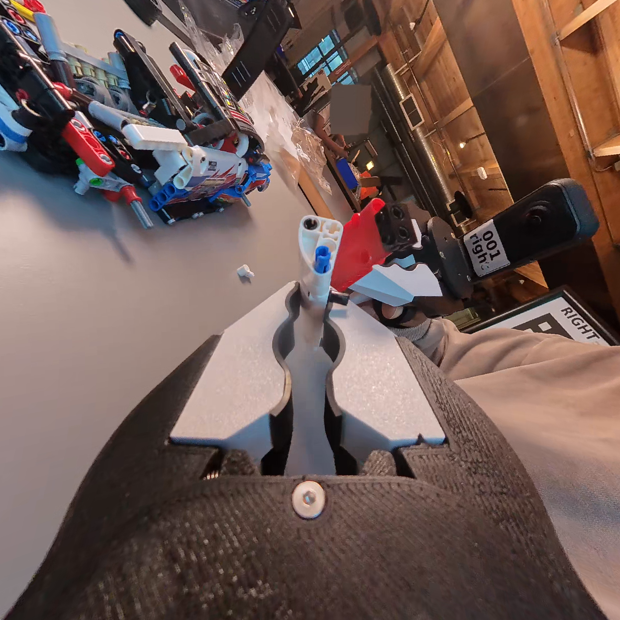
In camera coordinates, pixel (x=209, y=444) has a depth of 6.3 centimetres.
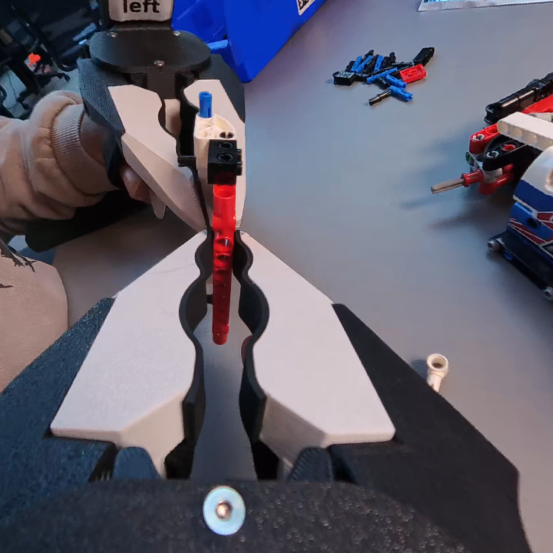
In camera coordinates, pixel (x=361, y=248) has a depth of 21.4 centimetres.
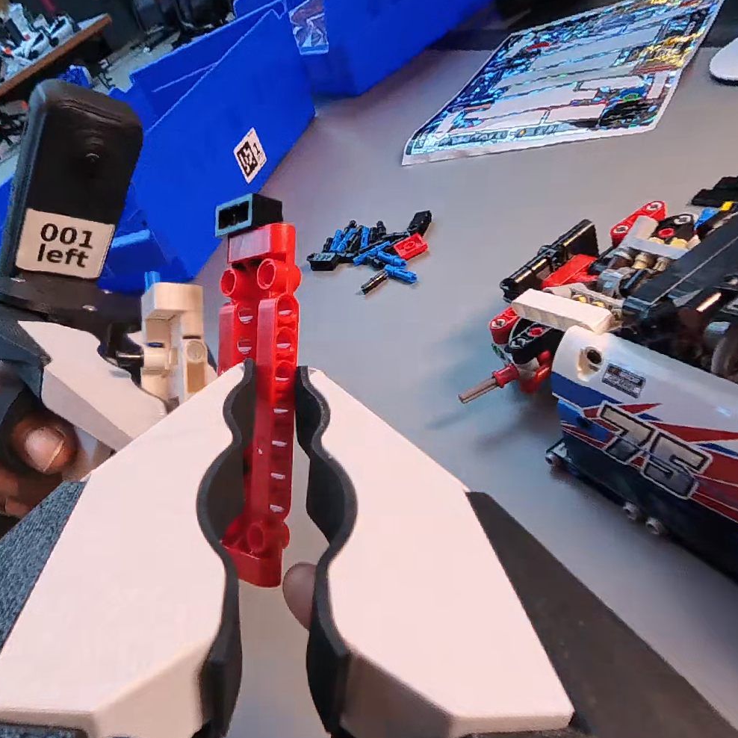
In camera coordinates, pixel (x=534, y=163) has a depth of 39.1 centimetres.
